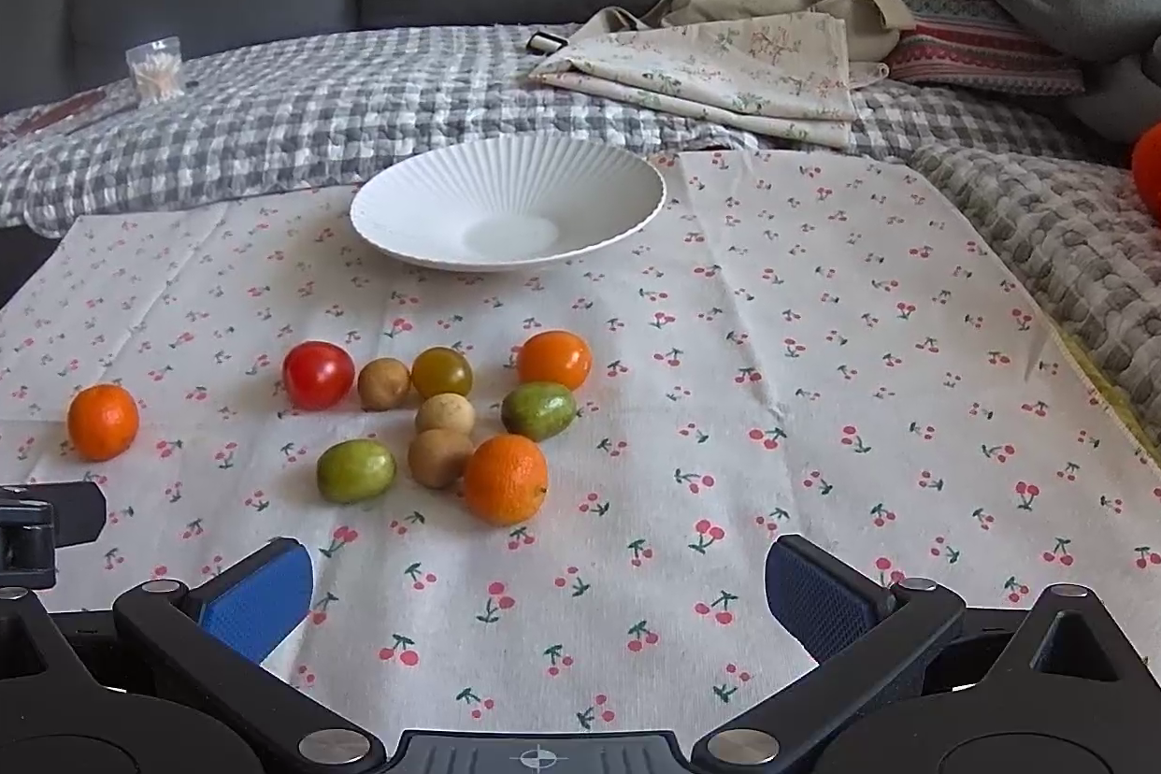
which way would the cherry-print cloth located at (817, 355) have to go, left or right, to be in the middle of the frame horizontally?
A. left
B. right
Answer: A
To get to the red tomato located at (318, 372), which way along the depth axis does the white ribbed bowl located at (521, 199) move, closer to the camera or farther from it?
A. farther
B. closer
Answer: B
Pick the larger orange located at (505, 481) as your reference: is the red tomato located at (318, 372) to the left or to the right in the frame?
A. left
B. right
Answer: A
